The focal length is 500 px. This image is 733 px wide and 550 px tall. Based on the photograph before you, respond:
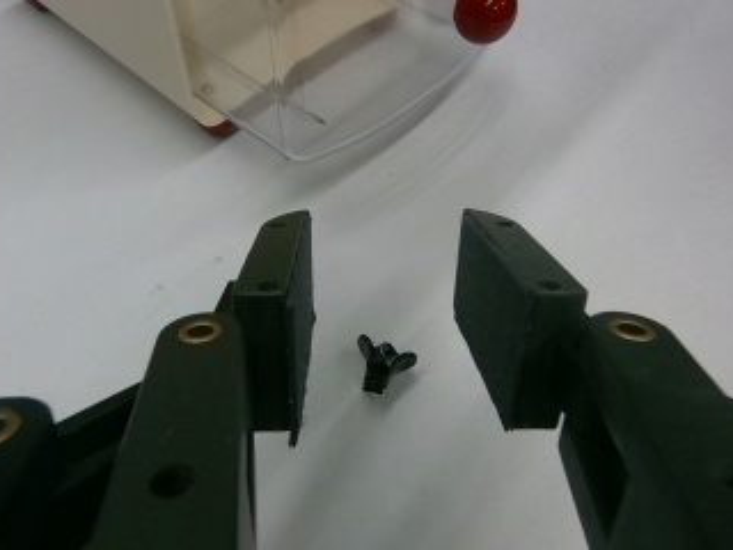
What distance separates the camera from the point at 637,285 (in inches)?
6.27

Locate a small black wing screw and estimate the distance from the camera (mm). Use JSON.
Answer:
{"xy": [385, 365], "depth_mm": 132}

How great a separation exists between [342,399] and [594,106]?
16.1 centimetres

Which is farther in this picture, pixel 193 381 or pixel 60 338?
pixel 60 338

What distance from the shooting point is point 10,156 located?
18.0cm

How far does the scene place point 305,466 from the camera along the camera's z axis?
126mm

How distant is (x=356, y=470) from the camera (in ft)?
0.412

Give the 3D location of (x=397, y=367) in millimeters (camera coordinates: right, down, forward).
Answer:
(8, 25, 134)

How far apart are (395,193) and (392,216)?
11 millimetres

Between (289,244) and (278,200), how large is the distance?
81 millimetres

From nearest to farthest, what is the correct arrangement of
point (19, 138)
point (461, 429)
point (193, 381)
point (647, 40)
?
1. point (193, 381)
2. point (461, 429)
3. point (19, 138)
4. point (647, 40)

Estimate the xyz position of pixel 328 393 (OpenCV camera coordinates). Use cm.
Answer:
(-1.1, 3.3, 13.7)

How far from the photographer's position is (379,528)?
118 millimetres

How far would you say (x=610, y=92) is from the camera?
0.699 ft

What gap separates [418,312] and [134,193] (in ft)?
0.355

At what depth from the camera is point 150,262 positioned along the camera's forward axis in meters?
0.159

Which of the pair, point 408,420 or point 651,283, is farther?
point 651,283

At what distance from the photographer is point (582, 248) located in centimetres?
16.6
